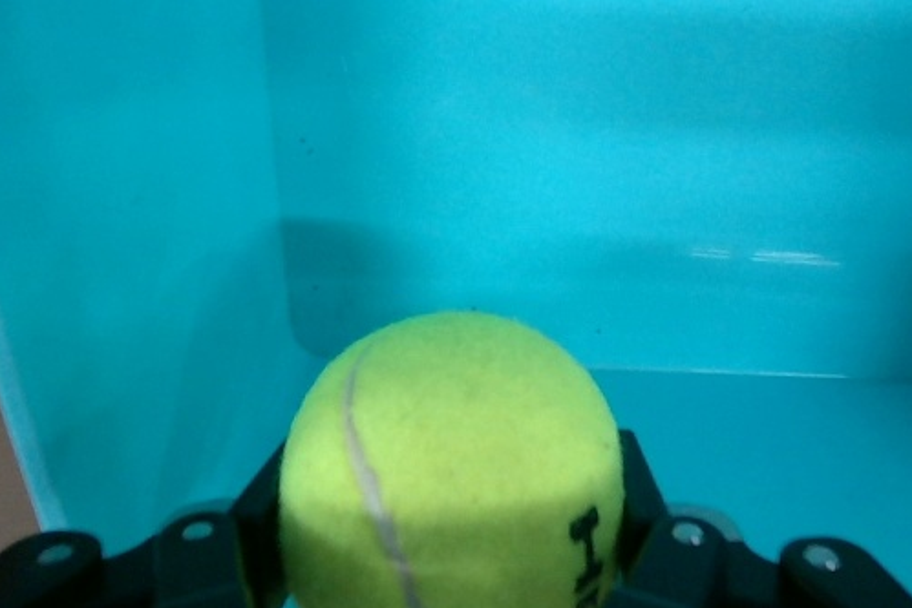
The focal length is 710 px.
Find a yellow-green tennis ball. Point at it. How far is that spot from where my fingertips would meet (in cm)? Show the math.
Where the fingertips would meet: at (467, 462), depth ≈ 16.4 cm
Yellow-green tennis ball: at (450, 486), depth ≈ 10.8 cm
Forward = object depth - fingertip depth = 10.8 - 16.4 = -5.6 cm
Right of the fingertips ≈ 0.1 cm
Down from the fingertips ≈ -1.7 cm
Straight-line distance = √(forward² + right² + down²) = √((-5.6)² + 0.1² + (-1.7)²) = 5.9 cm
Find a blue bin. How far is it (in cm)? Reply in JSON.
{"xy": [689, 70], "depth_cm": 18.7}
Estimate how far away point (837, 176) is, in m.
0.199
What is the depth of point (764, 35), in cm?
18.3
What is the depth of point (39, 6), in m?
0.107
